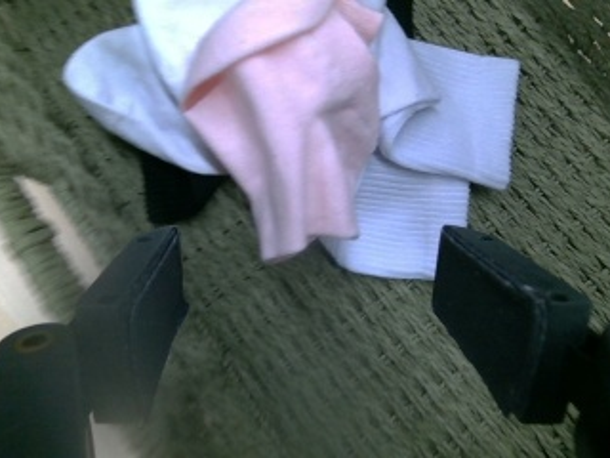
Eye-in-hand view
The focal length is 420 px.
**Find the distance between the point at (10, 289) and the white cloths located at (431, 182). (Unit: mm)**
approx. 234 mm

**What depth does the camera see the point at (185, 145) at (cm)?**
approx. 20.0 cm

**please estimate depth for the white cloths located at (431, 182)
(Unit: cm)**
approx. 21.3 cm

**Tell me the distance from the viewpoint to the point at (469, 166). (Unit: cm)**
approx. 20.8 cm

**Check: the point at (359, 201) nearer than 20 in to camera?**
yep

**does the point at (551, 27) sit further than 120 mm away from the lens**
yep

